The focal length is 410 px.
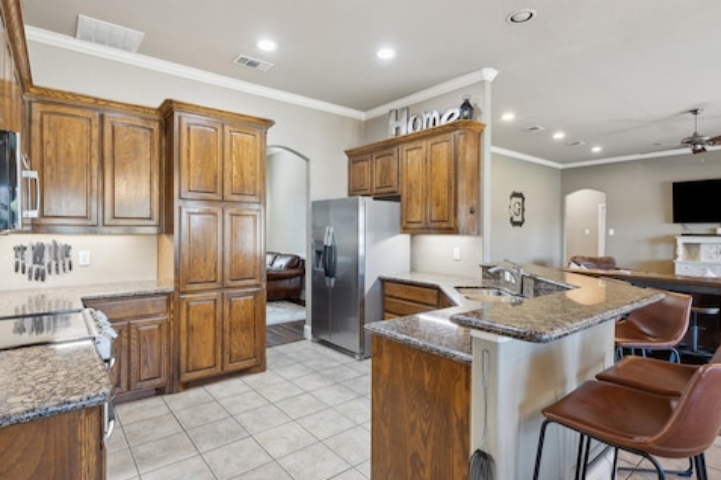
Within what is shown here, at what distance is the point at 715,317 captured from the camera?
4.53 metres

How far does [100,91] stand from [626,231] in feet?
31.2

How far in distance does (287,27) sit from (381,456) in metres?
2.98

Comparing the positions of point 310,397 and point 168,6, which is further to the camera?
point 310,397

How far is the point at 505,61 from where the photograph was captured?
3.76 metres

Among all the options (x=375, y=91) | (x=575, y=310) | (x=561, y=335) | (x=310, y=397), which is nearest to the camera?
(x=561, y=335)

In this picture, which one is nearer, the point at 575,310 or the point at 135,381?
the point at 575,310

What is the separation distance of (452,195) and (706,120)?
15.0ft

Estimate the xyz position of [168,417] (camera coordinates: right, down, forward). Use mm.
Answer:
(-1386, 1272, 2904)

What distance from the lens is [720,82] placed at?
4.36m

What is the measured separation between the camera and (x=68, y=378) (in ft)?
3.88

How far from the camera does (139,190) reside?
3.32 metres

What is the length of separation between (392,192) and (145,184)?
97.4 inches

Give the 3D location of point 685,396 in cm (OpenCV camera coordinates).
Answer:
(97, 47, 127)

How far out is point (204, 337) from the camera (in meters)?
3.41

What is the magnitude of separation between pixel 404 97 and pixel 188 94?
2.35 metres

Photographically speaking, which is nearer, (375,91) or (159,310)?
(159,310)

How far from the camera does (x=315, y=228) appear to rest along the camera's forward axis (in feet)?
15.8

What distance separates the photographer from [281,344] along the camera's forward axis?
4743 millimetres

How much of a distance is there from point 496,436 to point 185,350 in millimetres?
2658

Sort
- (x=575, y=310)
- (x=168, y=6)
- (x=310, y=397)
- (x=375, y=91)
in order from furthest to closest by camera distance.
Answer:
(x=375, y=91)
(x=310, y=397)
(x=168, y=6)
(x=575, y=310)

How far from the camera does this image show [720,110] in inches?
214

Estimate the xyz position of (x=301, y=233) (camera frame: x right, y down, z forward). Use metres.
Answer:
(-1.13, -0.14, 7.64)
